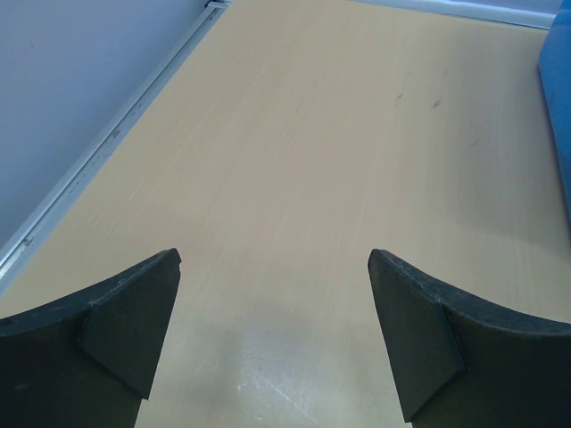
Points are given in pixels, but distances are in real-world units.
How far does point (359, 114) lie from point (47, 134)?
26.8 centimetres

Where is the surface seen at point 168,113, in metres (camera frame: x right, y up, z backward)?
(-0.108, 0.095, -0.315)

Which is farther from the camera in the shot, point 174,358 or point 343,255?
point 343,255

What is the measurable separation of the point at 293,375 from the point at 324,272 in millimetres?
66

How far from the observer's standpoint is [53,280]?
0.754 ft

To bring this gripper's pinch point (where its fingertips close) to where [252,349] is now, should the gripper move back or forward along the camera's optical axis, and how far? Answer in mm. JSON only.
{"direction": "forward", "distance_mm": 54}

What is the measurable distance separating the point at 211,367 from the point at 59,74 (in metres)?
0.271

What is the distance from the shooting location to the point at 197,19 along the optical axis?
438 mm

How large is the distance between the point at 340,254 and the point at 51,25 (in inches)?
11.32

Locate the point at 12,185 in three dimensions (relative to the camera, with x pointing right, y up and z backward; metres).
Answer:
(-0.219, 0.026, -0.275)

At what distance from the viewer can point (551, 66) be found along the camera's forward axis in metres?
0.303

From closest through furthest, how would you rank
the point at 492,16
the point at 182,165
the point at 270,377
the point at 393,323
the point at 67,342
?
1. the point at 67,342
2. the point at 393,323
3. the point at 270,377
4. the point at 182,165
5. the point at 492,16

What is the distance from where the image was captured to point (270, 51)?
36.3 centimetres

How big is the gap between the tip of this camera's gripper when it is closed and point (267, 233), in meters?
0.097

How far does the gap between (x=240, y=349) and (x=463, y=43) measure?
1.225 feet

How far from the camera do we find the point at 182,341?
207 millimetres

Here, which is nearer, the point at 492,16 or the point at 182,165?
the point at 182,165

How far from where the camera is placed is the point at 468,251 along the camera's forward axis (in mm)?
234

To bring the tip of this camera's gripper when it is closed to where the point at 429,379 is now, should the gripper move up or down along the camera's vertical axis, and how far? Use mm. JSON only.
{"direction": "down", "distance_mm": 25}

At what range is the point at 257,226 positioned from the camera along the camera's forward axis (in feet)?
0.815

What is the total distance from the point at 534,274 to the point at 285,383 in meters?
0.174

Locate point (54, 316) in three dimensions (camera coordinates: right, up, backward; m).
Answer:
(-0.054, -0.022, -0.079)

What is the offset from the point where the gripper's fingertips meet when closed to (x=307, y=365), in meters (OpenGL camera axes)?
(0.017, -0.067, -0.049)

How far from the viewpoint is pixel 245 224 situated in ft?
0.819

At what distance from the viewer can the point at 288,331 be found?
20.9cm

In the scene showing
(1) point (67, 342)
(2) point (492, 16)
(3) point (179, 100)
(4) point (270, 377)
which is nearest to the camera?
(1) point (67, 342)

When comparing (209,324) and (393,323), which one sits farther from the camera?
(209,324)
